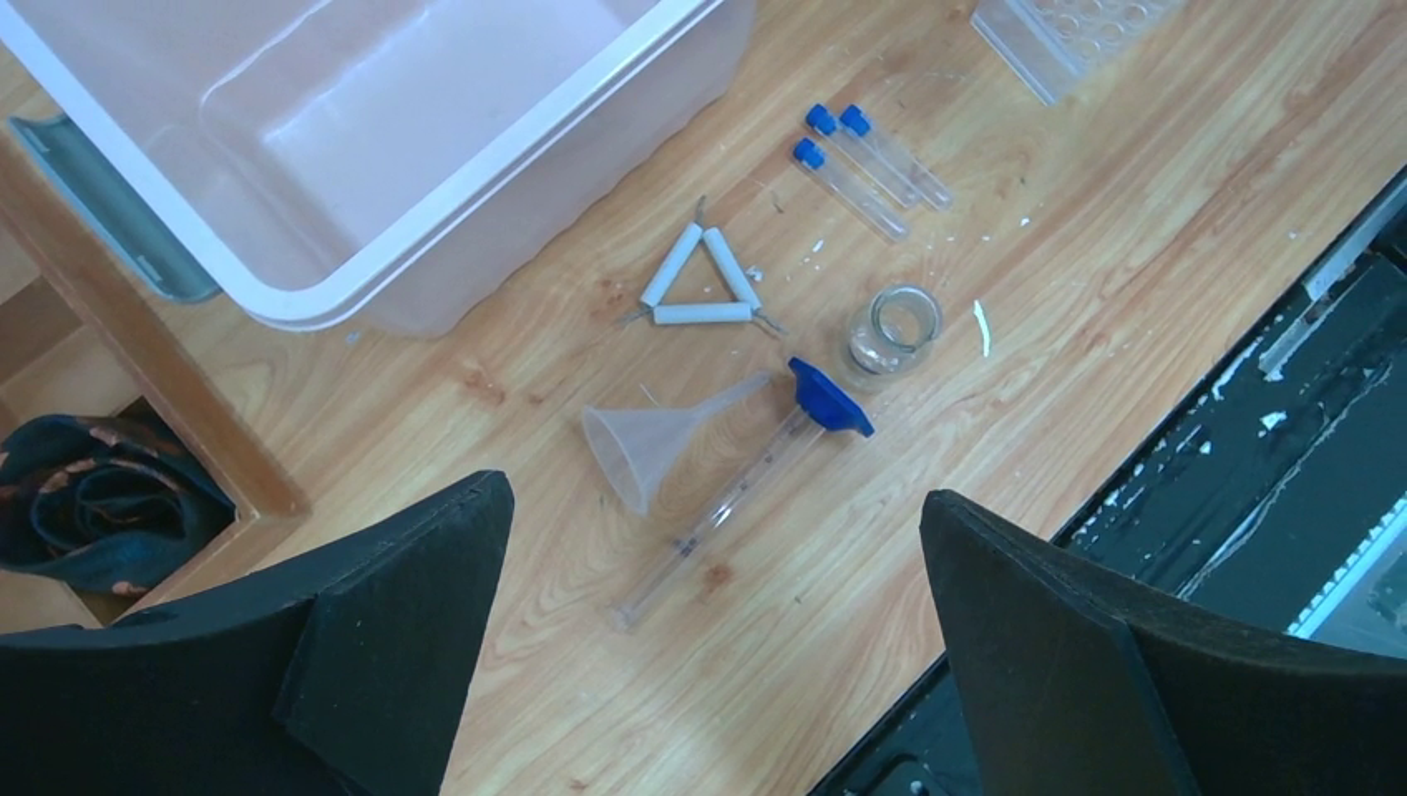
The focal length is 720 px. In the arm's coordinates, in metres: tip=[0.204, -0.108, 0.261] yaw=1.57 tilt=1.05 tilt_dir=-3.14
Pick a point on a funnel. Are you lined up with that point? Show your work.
Funnel: pixel (637, 438)
Spot straight below the gripper: (716, 520)
Gap right in the picture ≈ -0.043 m
Gap up in the picture ≈ 0.042 m
Picture right, in the arm's axes = (cos(yaw), sin(yaw)) = (cos(1.57), sin(1.57)) = (0.001, 1.000)
Picture up, in the arm's axes = (-sin(yaw), cos(yaw)) = (-1.000, 0.001)
Move = gap right × picture right + gap up × picture up = -0.043 × (0.001, 1.000) + 0.042 × (-1.000, 0.001) = (-0.042, -0.043) m
Target = tip + move = (0.204, -0.108) + (-0.042, -0.043) = (0.162, -0.151) m
Distance to move = √((-0.042)² + (-0.043)²) = 0.060 m
Lined up (within 0.02 m)? 0.060 ≥ 0.02, so no
